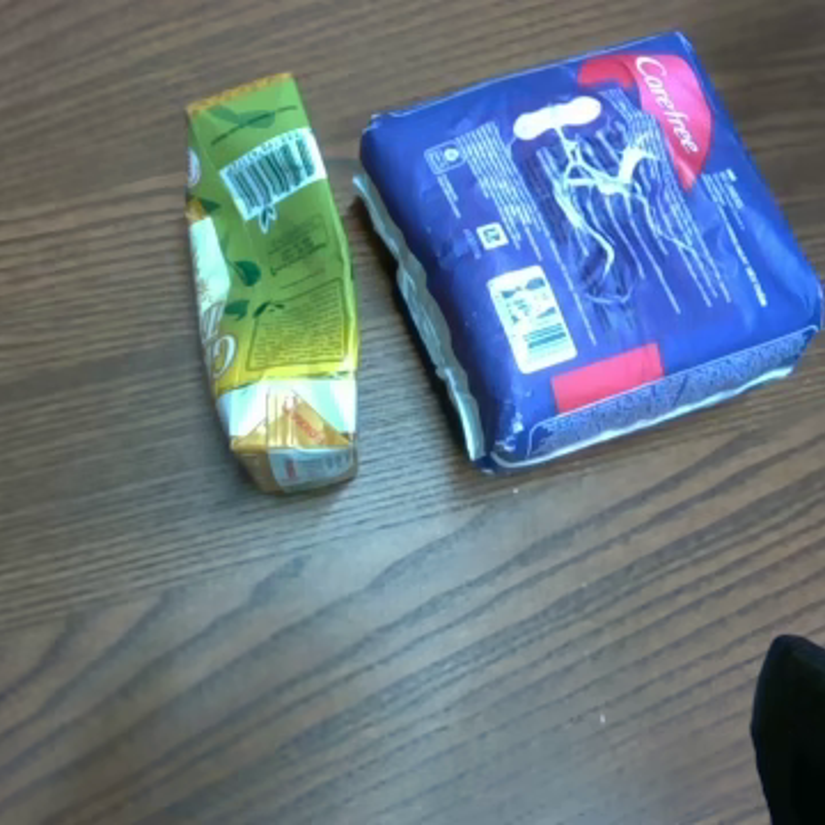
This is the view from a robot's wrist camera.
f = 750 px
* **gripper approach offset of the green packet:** 17 cm.
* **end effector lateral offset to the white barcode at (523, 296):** Right by 6 cm.
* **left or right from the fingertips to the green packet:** Left.
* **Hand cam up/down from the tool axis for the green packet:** Up.
